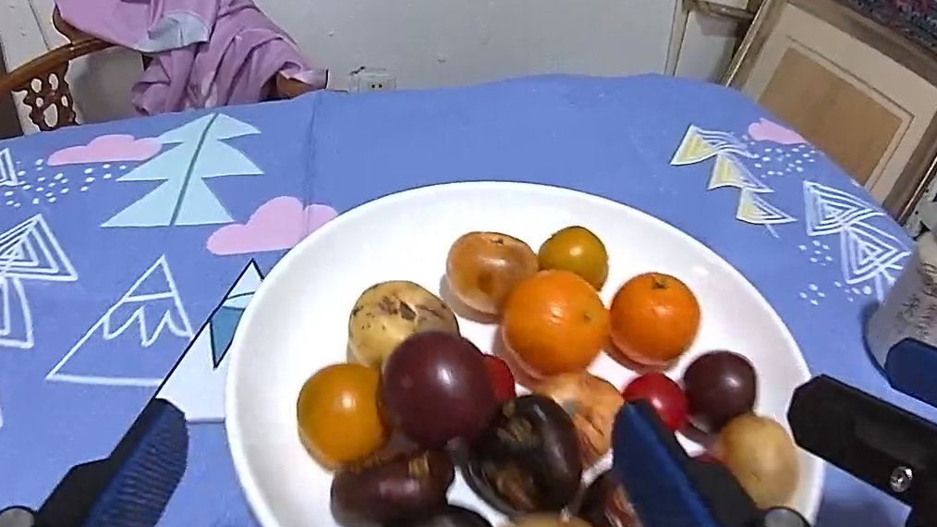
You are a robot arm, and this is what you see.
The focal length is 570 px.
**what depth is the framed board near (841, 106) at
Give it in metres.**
About 0.945 m

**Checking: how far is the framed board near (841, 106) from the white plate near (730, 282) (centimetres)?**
About 110.8 cm

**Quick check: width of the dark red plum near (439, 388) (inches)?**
About 1.6 in

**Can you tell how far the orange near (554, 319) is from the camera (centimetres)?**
About 22.0 cm

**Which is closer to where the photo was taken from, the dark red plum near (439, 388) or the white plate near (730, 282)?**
The dark red plum

